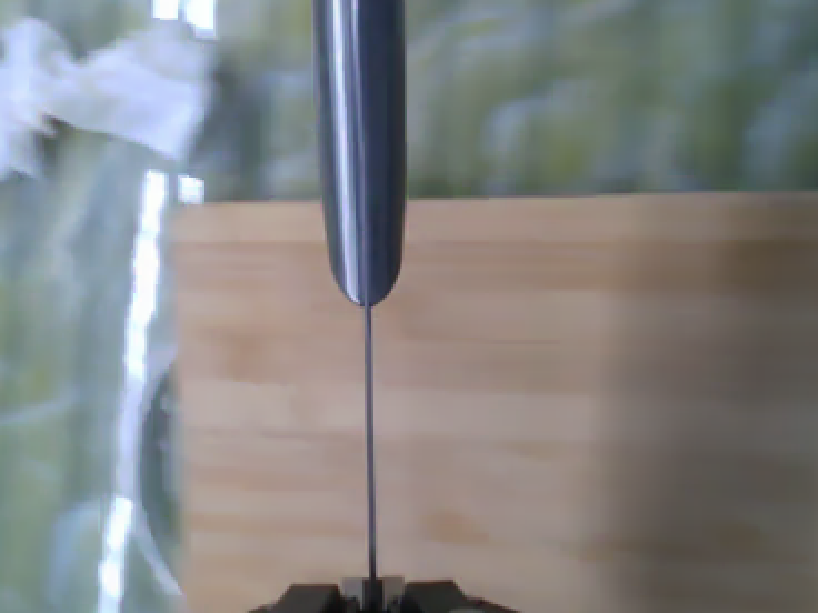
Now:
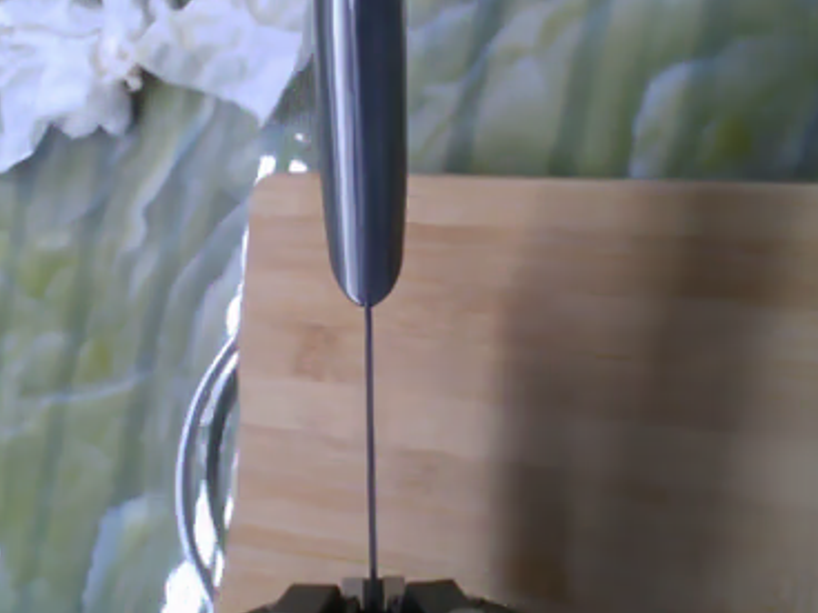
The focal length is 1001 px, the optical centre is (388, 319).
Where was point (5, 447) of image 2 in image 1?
out of view
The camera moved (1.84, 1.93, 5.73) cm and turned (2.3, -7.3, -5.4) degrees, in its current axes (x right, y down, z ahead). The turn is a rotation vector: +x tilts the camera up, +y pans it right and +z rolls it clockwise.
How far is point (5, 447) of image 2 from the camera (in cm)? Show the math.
Same point in image 1: out of view, so can't triangulate
Depth ≈ 46.0 cm
